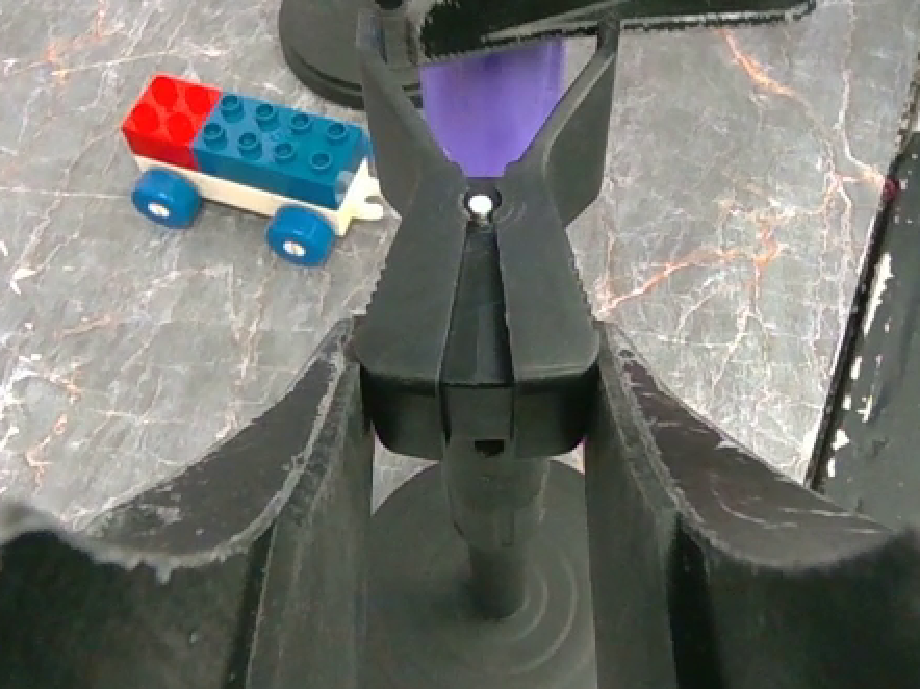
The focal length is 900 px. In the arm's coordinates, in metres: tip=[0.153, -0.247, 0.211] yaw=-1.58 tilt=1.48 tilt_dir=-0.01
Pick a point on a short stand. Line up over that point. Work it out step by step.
Short stand: pixel (463, 667)
Where the gripper would land: (487, 344)
Gap right in the picture ≈ -0.010 m
Gap up in the picture ≈ -0.021 m
Picture right, in the arm's axes = (cos(yaw), sin(yaw)) = (cos(-1.58), sin(-1.58)) = (-0.009, -1.000)
Picture up, in the arm's axes = (-sin(yaw), cos(yaw)) = (1.000, -0.009)
Move = gap right × picture right + gap up × picture up = -0.010 × (-0.009, -1.000) + (-0.021) × (1.000, -0.009) = (-0.021, 0.010) m
Target = tip + move = (0.153, -0.247) + (-0.021, 0.010) = (0.132, -0.237) m
Length of the move = √((-0.021)² + 0.010²) = 0.023 m
Lined up before the move (within 0.02 m)? 0.023 ≥ 0.02, so no
